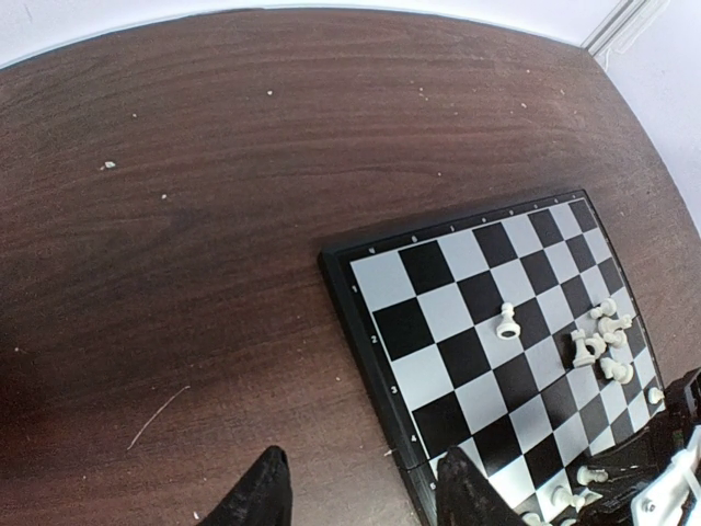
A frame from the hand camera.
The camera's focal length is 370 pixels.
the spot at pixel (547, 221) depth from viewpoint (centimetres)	28.6
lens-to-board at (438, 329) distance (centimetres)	22.5
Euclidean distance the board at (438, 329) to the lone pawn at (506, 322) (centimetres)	4.7
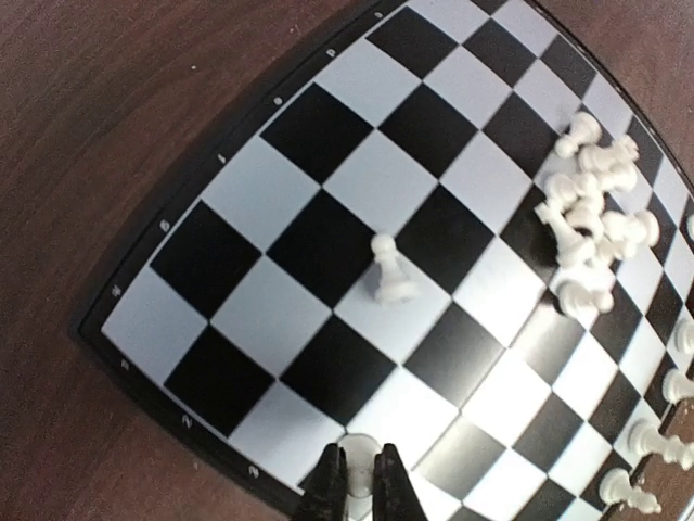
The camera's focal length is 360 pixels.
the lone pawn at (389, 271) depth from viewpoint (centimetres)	12.2
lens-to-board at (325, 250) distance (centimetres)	12.8
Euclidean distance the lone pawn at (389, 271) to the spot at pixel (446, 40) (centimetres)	11.0
